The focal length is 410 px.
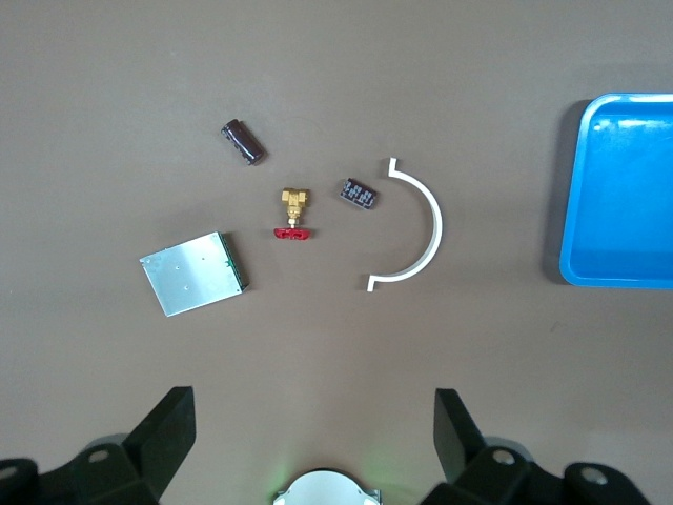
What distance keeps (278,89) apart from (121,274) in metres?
0.379

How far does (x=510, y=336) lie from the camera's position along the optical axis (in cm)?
64.2

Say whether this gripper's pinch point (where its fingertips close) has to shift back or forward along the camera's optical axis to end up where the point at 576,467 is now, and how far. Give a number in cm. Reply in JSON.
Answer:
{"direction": "back", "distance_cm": 6.5}

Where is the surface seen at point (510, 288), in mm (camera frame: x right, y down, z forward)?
(262, 49, 624)

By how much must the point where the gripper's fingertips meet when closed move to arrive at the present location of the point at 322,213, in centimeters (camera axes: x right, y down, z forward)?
(-1.6, -12.8, 44.7)

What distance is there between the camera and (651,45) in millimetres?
538

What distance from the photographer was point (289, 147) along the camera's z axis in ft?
1.942

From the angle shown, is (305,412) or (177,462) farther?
(305,412)

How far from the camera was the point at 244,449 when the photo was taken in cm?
71.3

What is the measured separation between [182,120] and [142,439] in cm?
56.3

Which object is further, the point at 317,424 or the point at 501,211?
the point at 317,424

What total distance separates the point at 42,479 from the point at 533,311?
2.129ft

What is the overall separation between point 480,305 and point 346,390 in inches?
10.14

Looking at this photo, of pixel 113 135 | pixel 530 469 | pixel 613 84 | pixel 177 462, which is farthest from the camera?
pixel 113 135

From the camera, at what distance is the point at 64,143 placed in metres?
0.605

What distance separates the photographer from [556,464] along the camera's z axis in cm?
69.1

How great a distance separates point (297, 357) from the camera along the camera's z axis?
66.7cm

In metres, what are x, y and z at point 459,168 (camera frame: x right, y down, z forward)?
(0.172, -0.127, 0.587)

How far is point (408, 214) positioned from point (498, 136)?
166mm

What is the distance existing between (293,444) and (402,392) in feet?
0.695

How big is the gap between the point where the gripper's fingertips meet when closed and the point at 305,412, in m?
0.566

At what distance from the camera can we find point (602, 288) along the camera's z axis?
616mm

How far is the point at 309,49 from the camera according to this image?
1.836ft

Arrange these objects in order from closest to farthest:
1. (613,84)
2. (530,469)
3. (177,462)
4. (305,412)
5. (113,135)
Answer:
(530,469)
(177,462)
(613,84)
(113,135)
(305,412)

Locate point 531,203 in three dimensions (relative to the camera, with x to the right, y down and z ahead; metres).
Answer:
(0.280, -0.078, 0.593)

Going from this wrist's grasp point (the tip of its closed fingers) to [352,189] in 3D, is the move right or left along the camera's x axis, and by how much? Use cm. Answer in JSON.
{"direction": "right", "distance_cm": 2.9}

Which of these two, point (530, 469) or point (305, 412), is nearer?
point (530, 469)
